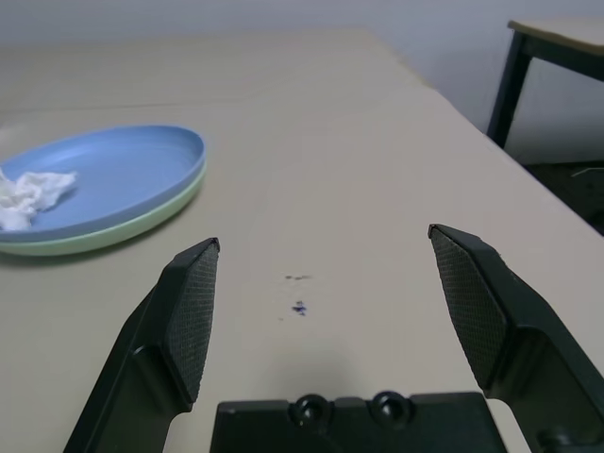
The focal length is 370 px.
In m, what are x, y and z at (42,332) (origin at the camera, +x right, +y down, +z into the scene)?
(-0.151, 0.063, 0.218)

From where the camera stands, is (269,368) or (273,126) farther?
(273,126)

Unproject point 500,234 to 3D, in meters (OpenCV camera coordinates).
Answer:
(0.151, 0.006, 0.274)

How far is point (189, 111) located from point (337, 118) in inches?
7.81

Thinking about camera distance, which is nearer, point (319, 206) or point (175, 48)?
point (319, 206)

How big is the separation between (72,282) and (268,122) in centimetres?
28.7

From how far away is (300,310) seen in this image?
22.5 centimetres

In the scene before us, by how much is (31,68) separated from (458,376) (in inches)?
32.78

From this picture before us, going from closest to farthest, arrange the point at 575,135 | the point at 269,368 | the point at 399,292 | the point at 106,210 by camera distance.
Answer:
the point at 269,368, the point at 399,292, the point at 106,210, the point at 575,135

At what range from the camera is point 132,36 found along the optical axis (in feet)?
3.037

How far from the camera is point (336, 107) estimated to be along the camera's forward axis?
1.609ft

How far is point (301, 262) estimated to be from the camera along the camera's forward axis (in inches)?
10.22

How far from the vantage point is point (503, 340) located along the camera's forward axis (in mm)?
81

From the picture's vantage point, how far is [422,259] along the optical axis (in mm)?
260

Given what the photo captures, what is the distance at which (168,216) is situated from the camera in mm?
286

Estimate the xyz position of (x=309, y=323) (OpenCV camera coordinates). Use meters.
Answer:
(0.007, 0.057, 0.217)

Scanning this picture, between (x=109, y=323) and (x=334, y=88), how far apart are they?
0.454 m

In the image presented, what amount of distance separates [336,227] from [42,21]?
1.012 meters

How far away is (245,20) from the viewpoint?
93.6 centimetres

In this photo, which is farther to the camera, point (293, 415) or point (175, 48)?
point (175, 48)

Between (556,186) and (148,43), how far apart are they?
1.345 meters

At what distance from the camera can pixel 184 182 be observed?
0.942 feet

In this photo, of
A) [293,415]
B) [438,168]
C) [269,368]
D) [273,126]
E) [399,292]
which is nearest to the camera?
[293,415]
